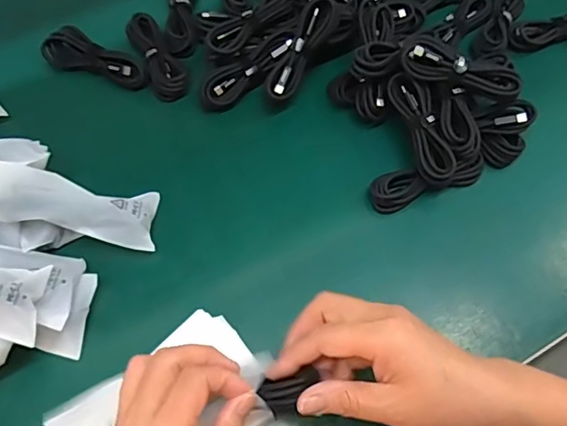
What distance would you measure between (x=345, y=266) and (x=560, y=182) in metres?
0.220

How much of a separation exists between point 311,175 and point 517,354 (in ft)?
0.744

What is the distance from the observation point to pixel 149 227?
1.398 ft

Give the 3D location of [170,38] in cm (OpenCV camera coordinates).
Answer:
(-11.6, -17.8, 51.8)

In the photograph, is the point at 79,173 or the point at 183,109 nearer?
the point at 79,173

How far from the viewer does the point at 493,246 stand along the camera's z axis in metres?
0.436

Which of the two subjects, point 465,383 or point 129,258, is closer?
point 465,383

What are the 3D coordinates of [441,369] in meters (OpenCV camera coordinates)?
(0.091, 0.090, 0.284)

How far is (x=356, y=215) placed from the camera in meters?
0.440

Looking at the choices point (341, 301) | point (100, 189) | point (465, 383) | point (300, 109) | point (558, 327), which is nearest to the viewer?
point (465, 383)

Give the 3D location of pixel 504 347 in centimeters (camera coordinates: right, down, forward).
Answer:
(17.7, 10.7, 39.3)

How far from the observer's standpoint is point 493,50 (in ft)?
1.676

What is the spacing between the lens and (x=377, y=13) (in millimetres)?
479

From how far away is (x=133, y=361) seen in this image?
30.4 centimetres

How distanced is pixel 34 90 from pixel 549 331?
52.4 cm

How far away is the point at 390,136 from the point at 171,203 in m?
0.216

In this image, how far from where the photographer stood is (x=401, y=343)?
11.16 inches

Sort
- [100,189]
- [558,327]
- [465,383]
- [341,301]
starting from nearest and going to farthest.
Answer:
[465,383]
[341,301]
[558,327]
[100,189]

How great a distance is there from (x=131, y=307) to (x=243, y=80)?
0.236 metres

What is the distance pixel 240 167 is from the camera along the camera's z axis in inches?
18.14

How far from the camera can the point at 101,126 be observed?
1.567ft

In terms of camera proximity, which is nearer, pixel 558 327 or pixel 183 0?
pixel 558 327

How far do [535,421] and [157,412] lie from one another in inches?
8.44
